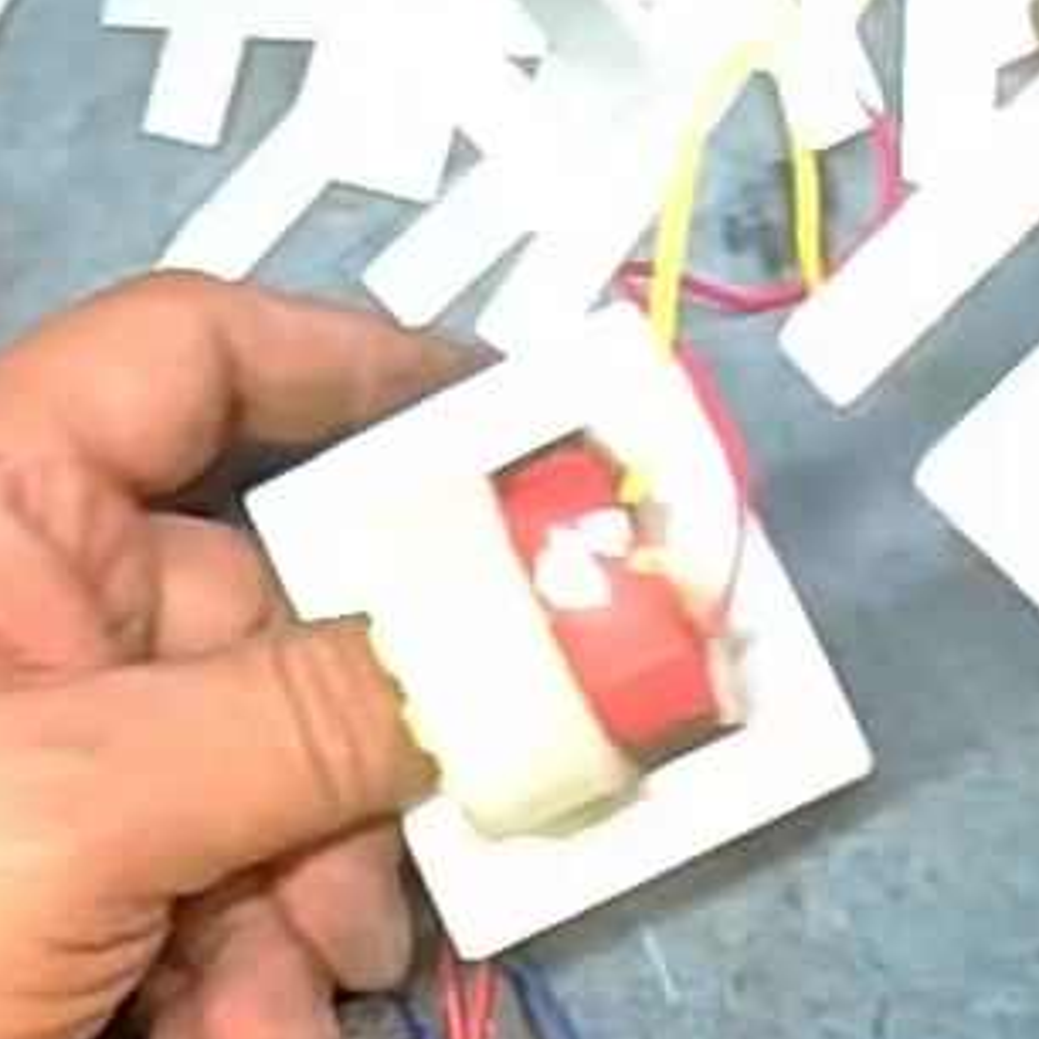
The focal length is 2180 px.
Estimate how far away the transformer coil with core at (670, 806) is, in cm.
27.0
